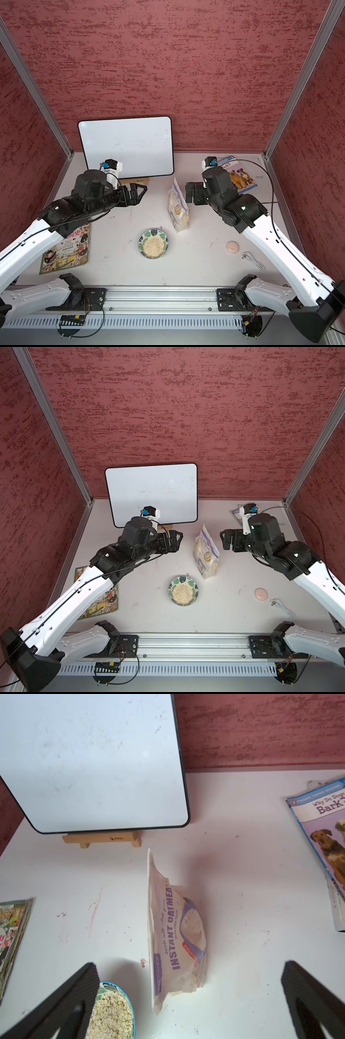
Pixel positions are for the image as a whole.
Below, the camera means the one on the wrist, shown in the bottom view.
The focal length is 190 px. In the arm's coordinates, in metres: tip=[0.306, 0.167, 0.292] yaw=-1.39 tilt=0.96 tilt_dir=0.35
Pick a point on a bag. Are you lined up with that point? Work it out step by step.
Bag: at (177, 932)
Spot straight below the gripper: (225, 971)
Offset right in the image ≈ -0.045 m
Offset up in the image ≈ 0.040 m
Image right, in the arm's axes = (cos(yaw), sin(yaw)) = (cos(-1.39), sin(-1.39)) = (0.180, -0.984)
Image up, in the arm's axes = (-sin(yaw), cos(yaw)) = (0.984, 0.180)
Move = offset right × image right + offset up × image up = -0.045 × (0.180, -0.984) + 0.040 × (0.984, 0.180) = (0.031, 0.051) m
Goal = tip + move = (0.306, 0.167) + (0.031, 0.051) = (0.337, 0.218) m
Length of the move = √(0.031² + 0.051²) = 0.060 m
Lined up (within 0.02 m)? 0.060 ≥ 0.02, so no
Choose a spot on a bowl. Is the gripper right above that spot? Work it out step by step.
Bowl: at (112, 1016)
Spot straight below the gripper: (225, 971)
Offset right in the image ≈ -0.184 m
Offset up in the image ≈ -0.061 m
Image right, in the arm's axes = (cos(yaw), sin(yaw)) = (cos(-1.39), sin(-1.39)) = (0.180, -0.984)
Image up, in the arm's axes = (-sin(yaw), cos(yaw)) = (0.984, 0.180)
Move = offset right × image right + offset up × image up = -0.184 × (0.180, -0.984) + (-0.061) × (0.984, 0.180) = (-0.093, 0.170) m
Goal = tip + move = (0.306, 0.167) + (-0.093, 0.170) = (0.213, 0.337) m
Length of the move = √((-0.093)² + 0.170²) = 0.194 m
Lined up (within 0.02 m)? 0.194 ≥ 0.02, so no
